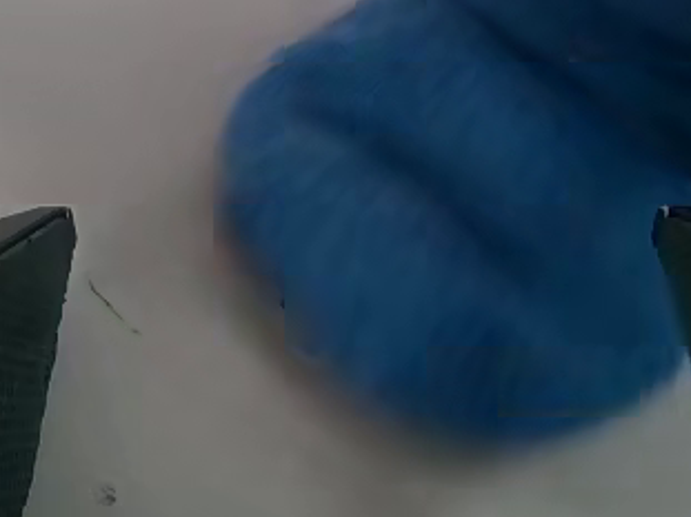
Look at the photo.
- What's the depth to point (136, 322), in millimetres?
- 111 millimetres
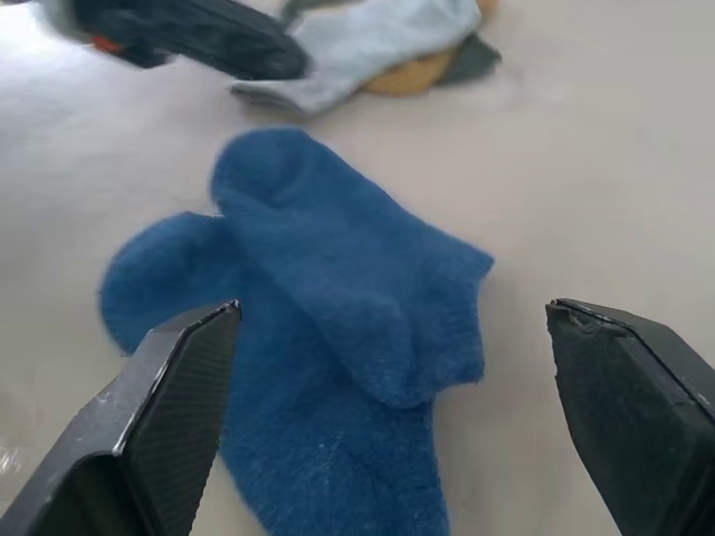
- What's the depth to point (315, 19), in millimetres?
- 310 millimetres
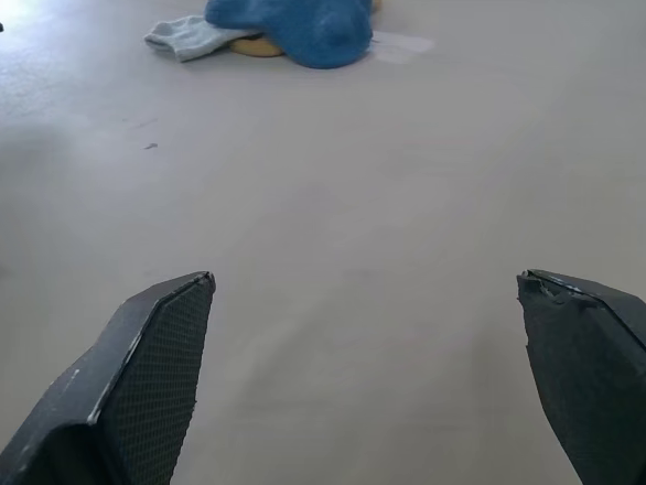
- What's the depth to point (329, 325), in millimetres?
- 162 millimetres
